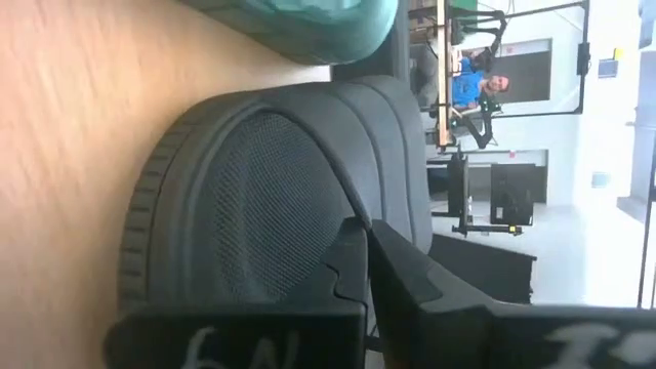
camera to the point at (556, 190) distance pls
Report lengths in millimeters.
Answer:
3363 mm
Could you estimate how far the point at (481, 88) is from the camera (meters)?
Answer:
3.054 m
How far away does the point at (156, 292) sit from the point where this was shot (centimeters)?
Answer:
8.1 cm
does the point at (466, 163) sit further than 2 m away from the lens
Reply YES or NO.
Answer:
YES
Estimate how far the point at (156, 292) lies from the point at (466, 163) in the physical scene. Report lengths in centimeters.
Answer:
300.3 cm
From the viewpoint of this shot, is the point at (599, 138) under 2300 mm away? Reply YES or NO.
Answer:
NO
